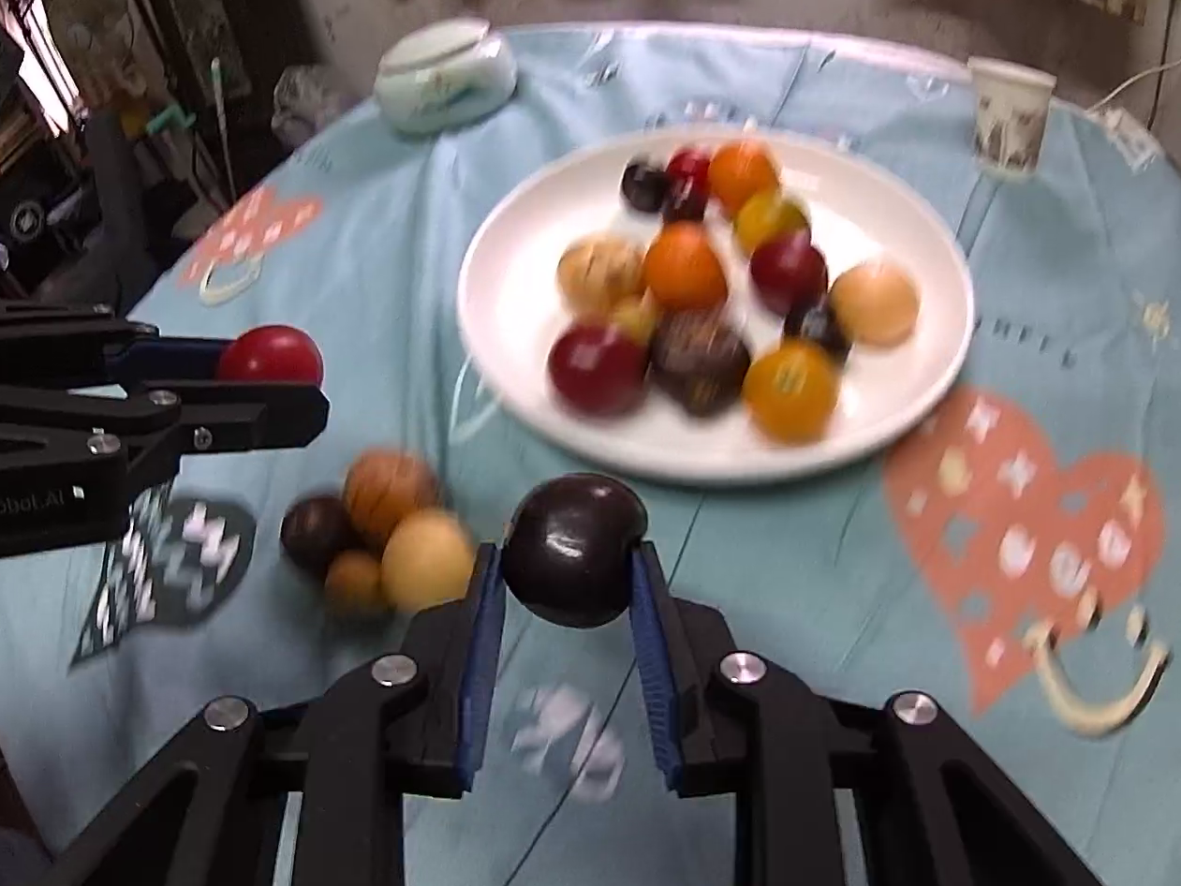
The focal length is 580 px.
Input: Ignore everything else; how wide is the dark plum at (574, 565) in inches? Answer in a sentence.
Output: The physical width of the dark plum at (574, 565) comes out to 1.1 inches.
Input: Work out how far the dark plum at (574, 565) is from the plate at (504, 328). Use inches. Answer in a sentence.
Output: The segment joining the dark plum at (574, 565) and the plate at (504, 328) has a length of 7.1 inches.
